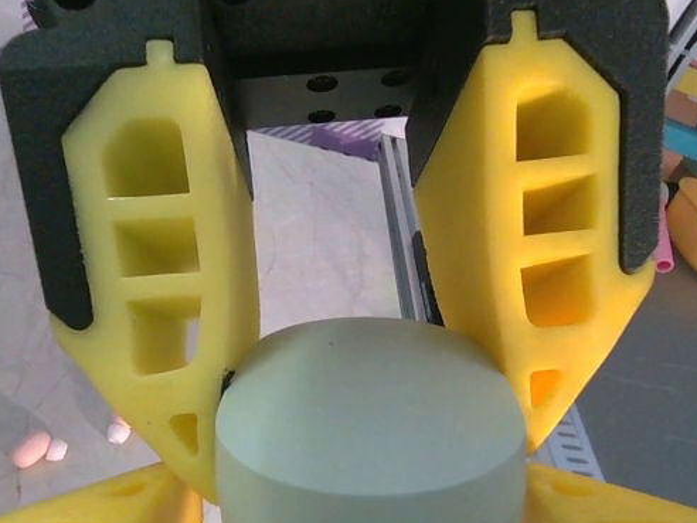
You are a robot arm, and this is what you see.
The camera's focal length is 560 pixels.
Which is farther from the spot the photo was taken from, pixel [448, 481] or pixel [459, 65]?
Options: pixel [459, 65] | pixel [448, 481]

pixel [459, 65]

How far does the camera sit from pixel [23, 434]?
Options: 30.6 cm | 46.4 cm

30.6 cm

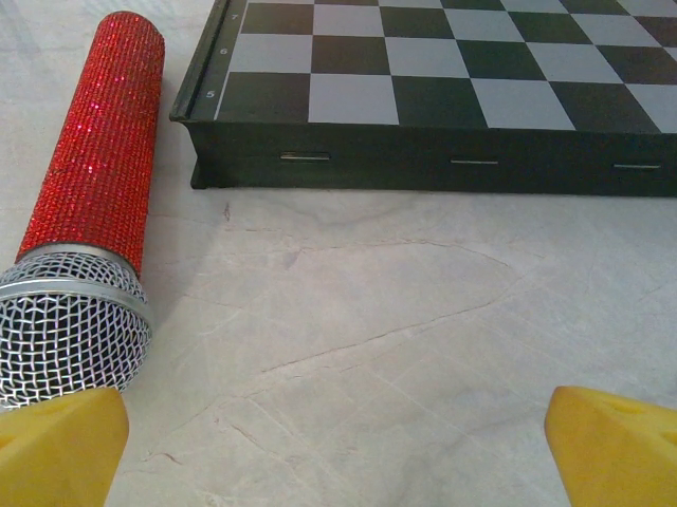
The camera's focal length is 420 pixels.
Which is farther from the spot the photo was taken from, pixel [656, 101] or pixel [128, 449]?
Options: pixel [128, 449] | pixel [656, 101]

pixel [656, 101]

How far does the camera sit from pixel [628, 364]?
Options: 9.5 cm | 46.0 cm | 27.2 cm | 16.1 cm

16.1 cm

